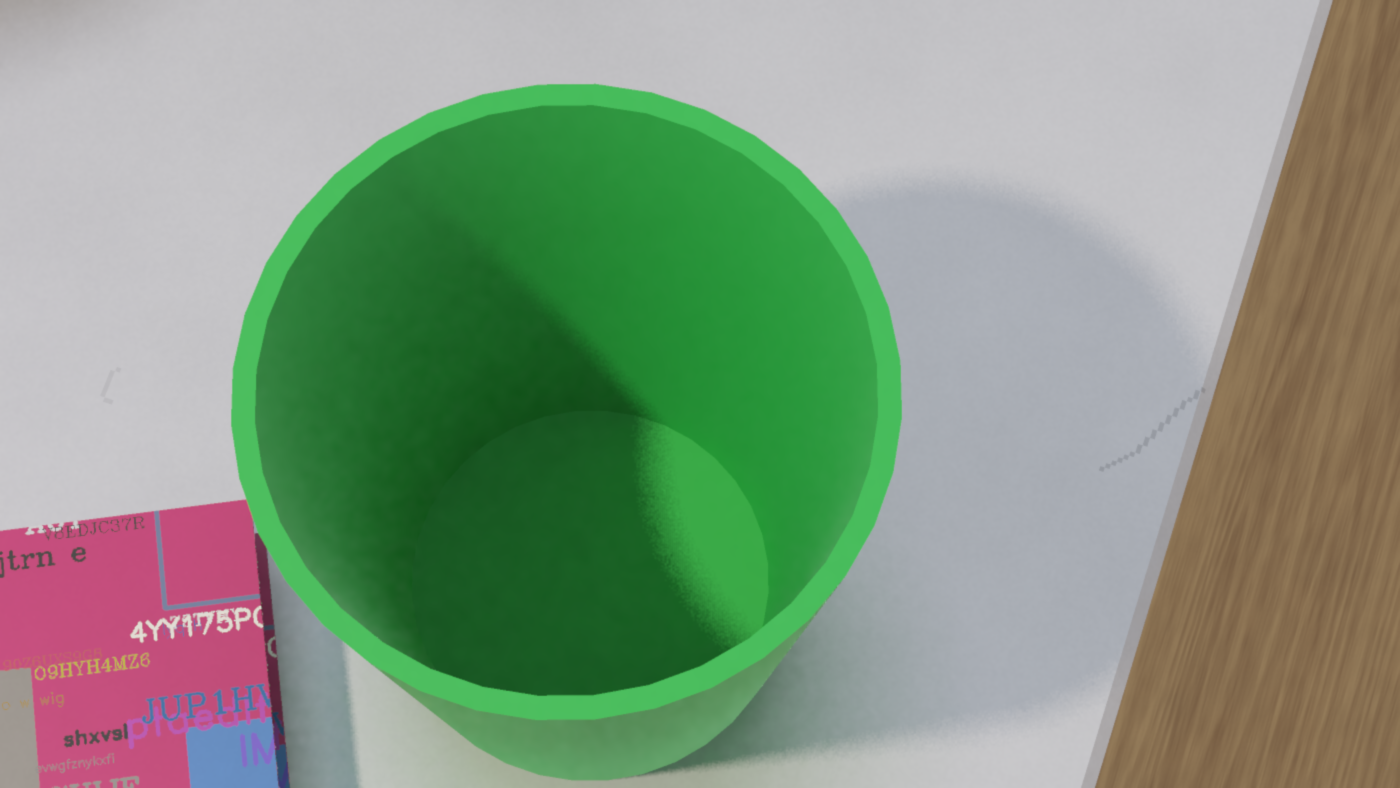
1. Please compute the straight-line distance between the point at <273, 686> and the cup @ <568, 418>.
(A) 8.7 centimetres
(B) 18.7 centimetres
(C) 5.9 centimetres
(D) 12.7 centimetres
(C) 5.9 centimetres
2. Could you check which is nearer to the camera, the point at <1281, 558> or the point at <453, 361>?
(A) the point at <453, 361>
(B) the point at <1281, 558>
(A) the point at <453, 361>
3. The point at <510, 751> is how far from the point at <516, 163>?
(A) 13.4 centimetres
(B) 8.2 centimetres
(B) 8.2 centimetres
